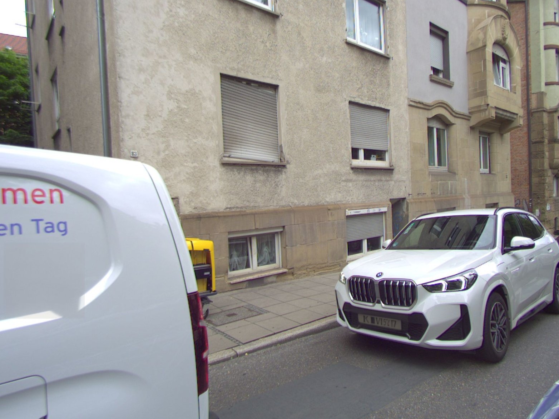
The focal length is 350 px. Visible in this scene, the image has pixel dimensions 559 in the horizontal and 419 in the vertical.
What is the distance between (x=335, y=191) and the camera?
8.92 m

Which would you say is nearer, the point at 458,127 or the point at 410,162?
the point at 410,162

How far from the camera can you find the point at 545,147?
774 inches

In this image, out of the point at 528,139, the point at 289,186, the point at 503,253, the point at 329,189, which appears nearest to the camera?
the point at 503,253

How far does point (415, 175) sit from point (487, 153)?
22.6 ft

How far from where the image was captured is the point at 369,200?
9691mm

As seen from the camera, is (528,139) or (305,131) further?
(528,139)

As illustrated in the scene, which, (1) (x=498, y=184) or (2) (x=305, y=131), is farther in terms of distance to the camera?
(1) (x=498, y=184)

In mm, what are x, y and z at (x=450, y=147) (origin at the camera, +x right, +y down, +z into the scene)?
(6431, -2240, 13182)

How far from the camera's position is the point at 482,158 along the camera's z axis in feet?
49.7

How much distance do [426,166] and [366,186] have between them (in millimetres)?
3252

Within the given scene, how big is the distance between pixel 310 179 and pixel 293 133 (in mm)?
1101

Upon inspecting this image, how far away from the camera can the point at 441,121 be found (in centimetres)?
1282

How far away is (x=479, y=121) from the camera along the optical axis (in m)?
13.7

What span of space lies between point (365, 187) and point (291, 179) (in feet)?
8.62

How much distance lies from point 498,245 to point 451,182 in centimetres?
944

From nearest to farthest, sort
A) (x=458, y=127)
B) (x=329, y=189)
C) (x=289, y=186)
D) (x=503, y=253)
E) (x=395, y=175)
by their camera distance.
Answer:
(x=503, y=253) → (x=289, y=186) → (x=329, y=189) → (x=395, y=175) → (x=458, y=127)

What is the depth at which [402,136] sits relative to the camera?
1082 centimetres

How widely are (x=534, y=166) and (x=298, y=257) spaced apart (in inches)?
747

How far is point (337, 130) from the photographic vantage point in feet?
29.5

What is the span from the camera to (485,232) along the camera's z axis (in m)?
5.28

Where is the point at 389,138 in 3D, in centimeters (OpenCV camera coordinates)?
(332, -205, 1052)

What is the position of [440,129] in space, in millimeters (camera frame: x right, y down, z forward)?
(6539, -3125, 14273)
